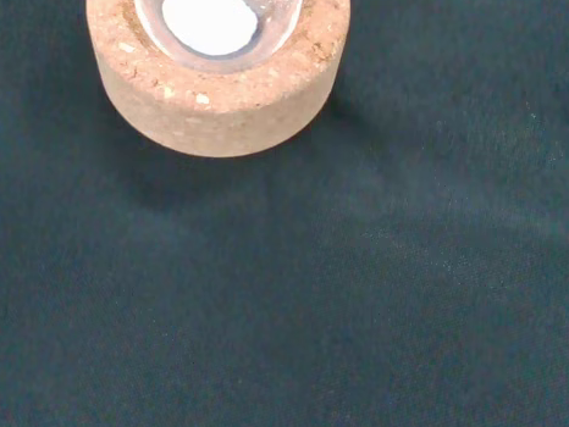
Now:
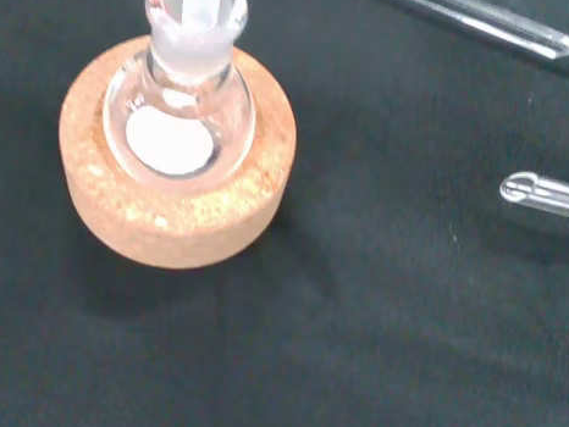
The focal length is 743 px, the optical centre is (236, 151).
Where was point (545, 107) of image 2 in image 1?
out of view
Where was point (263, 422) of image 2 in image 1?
[324, 313]
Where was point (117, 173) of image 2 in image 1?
[152, 51]
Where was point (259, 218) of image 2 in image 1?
[311, 95]
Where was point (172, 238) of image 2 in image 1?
[216, 118]
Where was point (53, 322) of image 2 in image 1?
[91, 216]
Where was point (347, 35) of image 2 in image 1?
out of view
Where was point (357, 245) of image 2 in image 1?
[421, 126]
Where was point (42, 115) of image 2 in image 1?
[68, 3]
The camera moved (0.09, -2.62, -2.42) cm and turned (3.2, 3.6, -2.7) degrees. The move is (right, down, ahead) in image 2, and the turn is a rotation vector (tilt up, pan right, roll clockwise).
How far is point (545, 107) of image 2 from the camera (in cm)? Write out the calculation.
Match in image 1: out of view, so can't triangulate
Depth ≈ 31.1 cm
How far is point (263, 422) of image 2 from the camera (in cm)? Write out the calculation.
Match in image 1: (324, 313)
Lens distortion: small
Corrected for the turn = (324, 313) rotated by (-3.2, -3.6, 2.7) degrees = (269, 359)
Parallax in y = 359 - 422 = -63 px
Pixels from centre = 359 - 151 = 208 px
Depth = (focal length · move down - pixels from centre · move ahead) / parallax = (743 · (-2.62) - 208 · (-2.42)) / (-63) = (-1946.66 - (-503.36)) / (-63) = -1443.3 / (-63) = 22.9 cm
